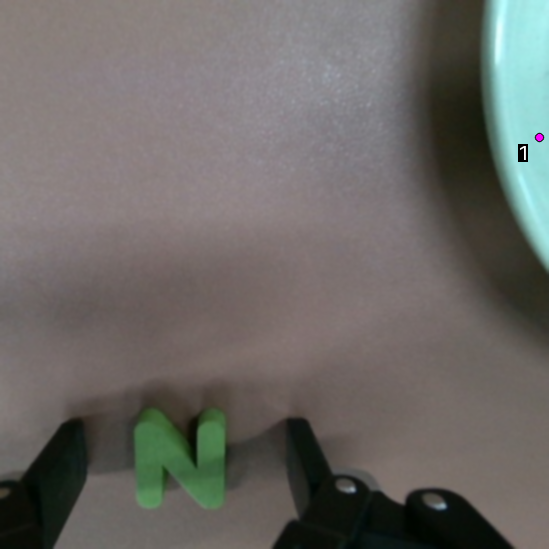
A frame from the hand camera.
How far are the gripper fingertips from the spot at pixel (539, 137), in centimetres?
Approx. 14.8 cm
